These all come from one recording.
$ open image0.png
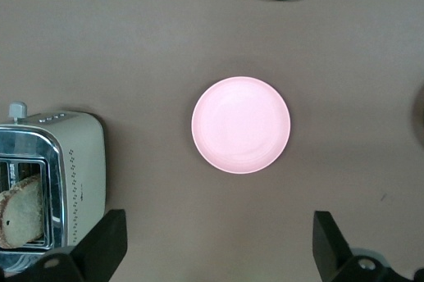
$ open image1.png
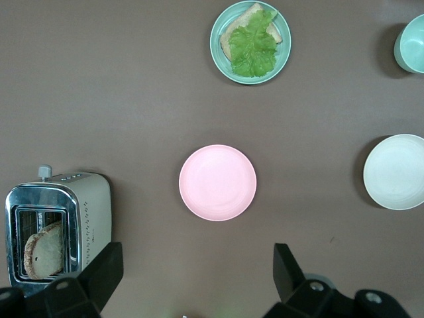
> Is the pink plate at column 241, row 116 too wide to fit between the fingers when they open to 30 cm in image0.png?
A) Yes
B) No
B) No
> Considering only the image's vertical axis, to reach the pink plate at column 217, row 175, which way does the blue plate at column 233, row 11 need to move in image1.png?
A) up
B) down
B) down
